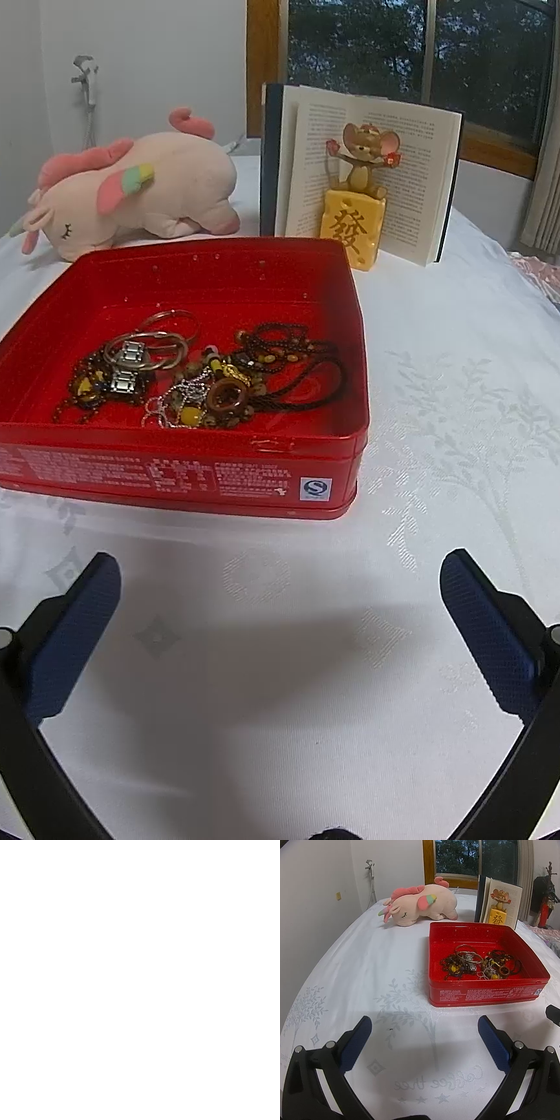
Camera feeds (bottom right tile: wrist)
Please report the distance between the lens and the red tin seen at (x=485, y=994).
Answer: About 200 mm.
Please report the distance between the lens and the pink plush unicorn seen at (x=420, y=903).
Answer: About 411 mm.
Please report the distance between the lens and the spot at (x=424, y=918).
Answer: About 543 mm.
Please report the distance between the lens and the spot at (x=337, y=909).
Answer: About 1112 mm.
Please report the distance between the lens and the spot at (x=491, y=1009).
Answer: About 217 mm.
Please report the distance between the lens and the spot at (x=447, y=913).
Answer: About 488 mm.
